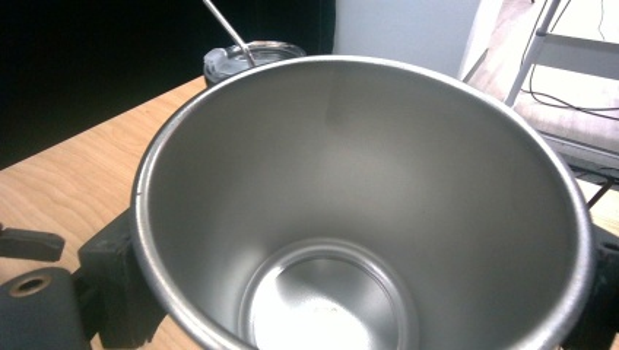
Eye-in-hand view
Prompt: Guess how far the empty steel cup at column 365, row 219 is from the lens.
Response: 13.4 cm

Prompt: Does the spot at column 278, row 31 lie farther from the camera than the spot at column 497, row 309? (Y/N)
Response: Y

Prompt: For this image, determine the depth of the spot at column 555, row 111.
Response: 168.5 cm

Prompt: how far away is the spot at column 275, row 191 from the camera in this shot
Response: 12.5 cm

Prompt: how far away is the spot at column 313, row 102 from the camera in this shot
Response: 11.2 cm

